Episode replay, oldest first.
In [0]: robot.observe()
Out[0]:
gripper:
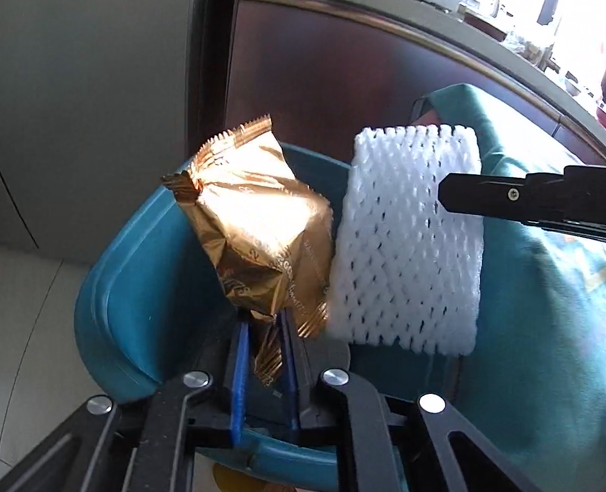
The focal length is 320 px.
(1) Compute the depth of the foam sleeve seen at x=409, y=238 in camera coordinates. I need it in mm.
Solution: 148
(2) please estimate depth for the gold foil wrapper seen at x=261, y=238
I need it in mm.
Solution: 115
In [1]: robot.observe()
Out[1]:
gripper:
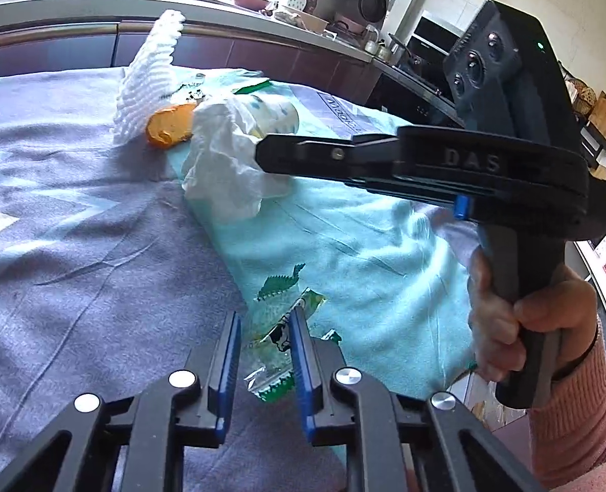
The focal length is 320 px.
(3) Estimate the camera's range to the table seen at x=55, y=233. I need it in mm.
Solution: 131
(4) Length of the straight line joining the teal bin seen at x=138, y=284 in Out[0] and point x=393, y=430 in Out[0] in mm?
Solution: 154
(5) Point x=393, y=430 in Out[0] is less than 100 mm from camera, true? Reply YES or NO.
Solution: YES
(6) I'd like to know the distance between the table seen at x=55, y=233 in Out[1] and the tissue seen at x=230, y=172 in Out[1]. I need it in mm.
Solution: 103
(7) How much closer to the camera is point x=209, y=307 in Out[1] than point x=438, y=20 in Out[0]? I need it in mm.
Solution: 237
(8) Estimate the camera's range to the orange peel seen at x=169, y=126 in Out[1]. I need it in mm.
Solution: 214
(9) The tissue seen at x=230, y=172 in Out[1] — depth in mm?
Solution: 146
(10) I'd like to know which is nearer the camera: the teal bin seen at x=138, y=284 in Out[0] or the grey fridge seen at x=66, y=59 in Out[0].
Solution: teal bin
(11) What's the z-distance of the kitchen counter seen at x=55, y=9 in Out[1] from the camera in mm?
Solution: 275
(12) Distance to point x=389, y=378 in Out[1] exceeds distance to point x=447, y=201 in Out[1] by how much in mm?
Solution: 31
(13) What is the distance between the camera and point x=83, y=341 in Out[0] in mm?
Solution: 108
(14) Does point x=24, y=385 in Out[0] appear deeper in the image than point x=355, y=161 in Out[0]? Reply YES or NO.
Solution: YES
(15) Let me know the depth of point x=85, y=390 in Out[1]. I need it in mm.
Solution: 94
